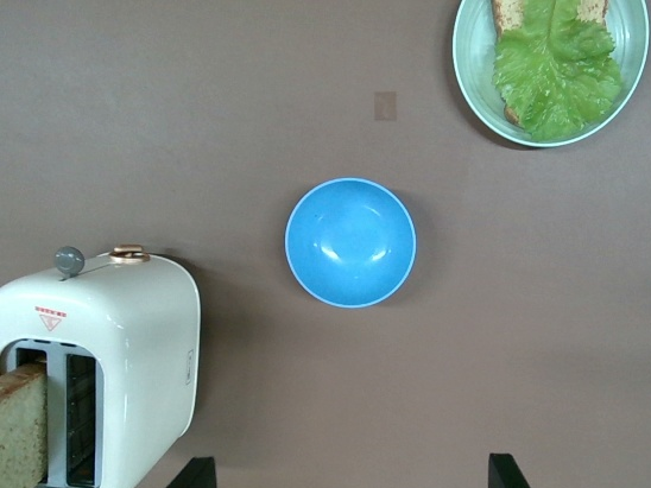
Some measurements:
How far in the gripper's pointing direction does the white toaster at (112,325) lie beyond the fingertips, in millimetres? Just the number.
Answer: 224
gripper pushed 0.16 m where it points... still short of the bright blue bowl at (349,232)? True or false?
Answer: True.
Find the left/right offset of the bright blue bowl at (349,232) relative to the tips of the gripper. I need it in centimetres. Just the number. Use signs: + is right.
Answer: -2.8
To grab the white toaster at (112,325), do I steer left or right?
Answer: left
